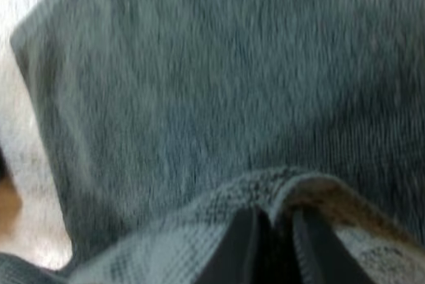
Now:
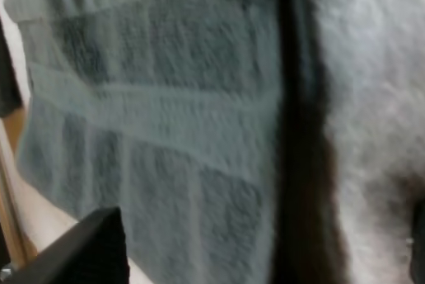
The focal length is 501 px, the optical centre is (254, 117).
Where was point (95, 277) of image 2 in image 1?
on the gripper
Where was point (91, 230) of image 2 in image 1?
on the gripper
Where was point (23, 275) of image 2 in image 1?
on the gripper
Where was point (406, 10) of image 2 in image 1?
out of view
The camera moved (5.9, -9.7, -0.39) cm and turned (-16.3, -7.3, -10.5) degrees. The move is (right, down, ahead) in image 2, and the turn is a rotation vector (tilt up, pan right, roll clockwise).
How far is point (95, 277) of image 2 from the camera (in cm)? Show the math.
Match in image 1: it moves with the camera, so can't triangulate
Depth ≈ 9.1 cm
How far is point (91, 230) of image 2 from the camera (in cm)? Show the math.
Match in image 1: it moves with the camera, so can't triangulate
Depth ≈ 9.3 cm
